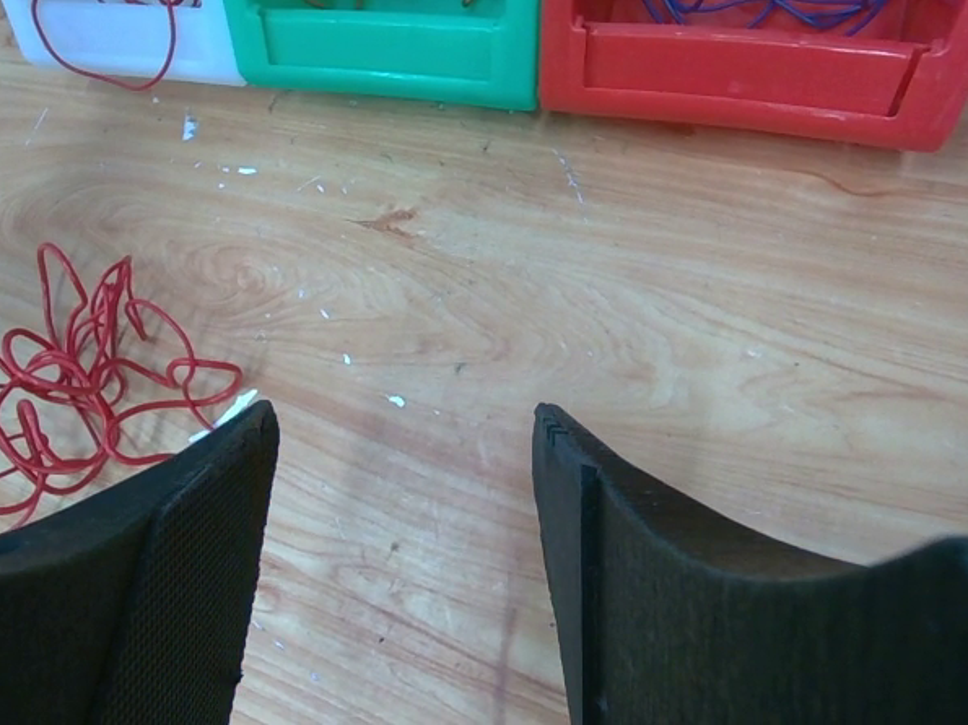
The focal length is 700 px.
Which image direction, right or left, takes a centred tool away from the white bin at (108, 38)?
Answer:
right
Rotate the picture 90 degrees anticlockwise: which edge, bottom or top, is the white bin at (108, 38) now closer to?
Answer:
bottom
